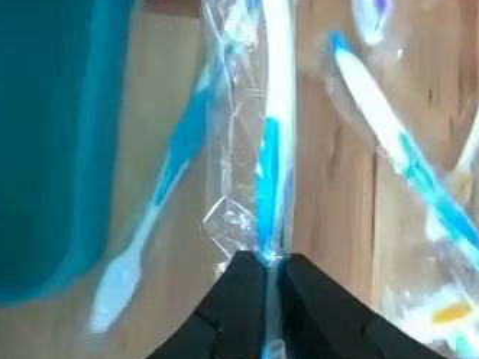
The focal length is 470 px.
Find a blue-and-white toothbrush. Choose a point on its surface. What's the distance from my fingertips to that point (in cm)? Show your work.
Where the fingertips would meet: pixel (270, 284), depth ≈ 11.0 cm
Blue-and-white toothbrush: pixel (119, 280), depth ≈ 19.9 cm
Ahead = object depth - fingertip depth = 19.9 - 11.0 = 8.9 cm
Right of the fingertips ≈ -5.6 cm
Down from the fingertips ≈ 1.4 cm
Distance = √(ahead² + right² + down²) = √(8.9² + (-5.6)² + 1.4²) = 10.6 cm
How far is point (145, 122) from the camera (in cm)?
21.2
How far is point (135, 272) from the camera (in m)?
0.20
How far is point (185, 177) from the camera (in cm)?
20.8
